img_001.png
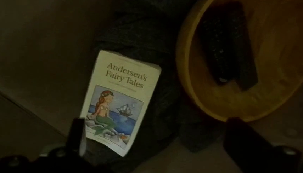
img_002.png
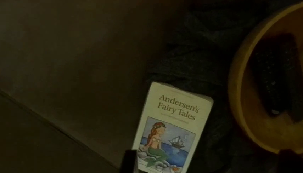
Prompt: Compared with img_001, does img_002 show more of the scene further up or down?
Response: up

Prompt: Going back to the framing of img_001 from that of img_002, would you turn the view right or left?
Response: right

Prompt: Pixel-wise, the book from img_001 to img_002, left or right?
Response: right

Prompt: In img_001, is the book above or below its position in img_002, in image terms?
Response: above

